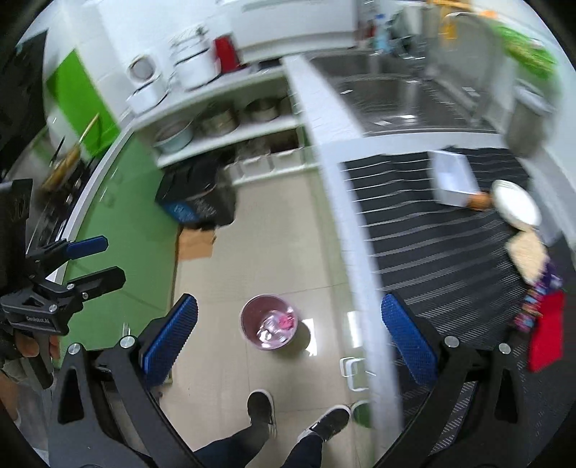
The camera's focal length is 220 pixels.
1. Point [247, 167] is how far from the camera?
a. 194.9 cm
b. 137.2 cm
b
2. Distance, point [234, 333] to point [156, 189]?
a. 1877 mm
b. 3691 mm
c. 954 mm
c
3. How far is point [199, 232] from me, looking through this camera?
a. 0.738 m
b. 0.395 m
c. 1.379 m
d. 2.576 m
c
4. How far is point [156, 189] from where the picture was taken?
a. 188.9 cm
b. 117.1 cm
b
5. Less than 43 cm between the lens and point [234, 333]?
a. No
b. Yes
a
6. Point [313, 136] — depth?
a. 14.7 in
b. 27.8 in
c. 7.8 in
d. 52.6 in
a
